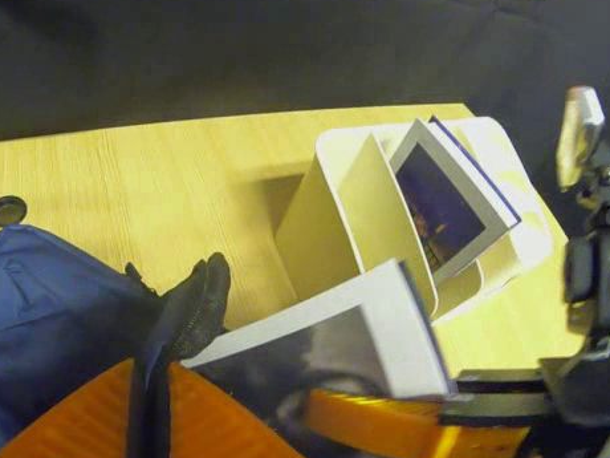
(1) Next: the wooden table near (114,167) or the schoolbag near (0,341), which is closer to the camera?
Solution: the schoolbag
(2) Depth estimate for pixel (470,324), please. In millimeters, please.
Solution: around 613 millimeters
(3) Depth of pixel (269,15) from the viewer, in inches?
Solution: around 17.3 inches
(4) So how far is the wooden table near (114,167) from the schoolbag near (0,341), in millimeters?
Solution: around 340 millimeters
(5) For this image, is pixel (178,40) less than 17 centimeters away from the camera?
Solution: no
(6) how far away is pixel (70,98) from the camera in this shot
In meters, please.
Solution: around 0.452 meters
